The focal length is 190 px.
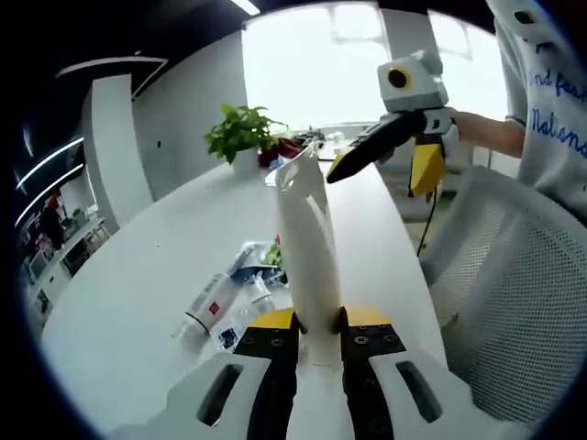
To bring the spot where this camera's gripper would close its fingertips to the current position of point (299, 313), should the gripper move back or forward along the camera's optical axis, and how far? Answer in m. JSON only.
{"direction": "back", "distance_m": 0.026}

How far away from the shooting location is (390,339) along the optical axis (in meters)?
0.072

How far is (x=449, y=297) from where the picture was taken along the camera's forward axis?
0.193 meters

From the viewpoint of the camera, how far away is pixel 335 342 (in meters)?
0.106

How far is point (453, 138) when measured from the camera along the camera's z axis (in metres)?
0.120

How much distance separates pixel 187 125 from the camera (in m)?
1.970

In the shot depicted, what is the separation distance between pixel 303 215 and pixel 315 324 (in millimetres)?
62

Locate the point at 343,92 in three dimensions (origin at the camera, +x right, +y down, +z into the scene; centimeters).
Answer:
(33.5, -145.5, 173.2)

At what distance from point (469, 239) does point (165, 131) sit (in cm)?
327.6

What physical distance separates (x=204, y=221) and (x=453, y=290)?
582 millimetres

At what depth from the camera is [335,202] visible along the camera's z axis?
0.478 meters

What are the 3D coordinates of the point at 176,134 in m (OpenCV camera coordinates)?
(-1.923, -1.297, 2.022)

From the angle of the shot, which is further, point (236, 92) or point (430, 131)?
point (236, 92)

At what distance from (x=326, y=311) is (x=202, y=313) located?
19.0 cm

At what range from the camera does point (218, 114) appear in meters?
1.925

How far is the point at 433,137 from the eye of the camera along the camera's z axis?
0.417 ft

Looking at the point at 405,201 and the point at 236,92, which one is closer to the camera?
the point at 405,201

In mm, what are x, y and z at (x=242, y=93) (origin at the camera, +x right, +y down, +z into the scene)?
(-831, -1567, 1809)

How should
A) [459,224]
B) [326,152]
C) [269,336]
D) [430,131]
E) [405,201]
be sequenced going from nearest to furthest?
[269,336]
[430,131]
[459,224]
[326,152]
[405,201]

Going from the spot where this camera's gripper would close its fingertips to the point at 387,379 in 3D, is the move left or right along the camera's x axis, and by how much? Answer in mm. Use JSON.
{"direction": "right", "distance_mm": 28}

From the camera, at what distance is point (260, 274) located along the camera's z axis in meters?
0.279

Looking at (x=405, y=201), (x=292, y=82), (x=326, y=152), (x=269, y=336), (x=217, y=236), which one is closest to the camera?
(x=269, y=336)

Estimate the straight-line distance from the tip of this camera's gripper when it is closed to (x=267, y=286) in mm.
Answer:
153

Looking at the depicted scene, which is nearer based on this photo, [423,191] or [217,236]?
[423,191]

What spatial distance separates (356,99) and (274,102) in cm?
91.4

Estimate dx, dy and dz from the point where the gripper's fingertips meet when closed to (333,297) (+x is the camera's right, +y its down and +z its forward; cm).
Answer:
(1.3, -1.4, -2.9)

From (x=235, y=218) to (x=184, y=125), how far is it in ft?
8.355
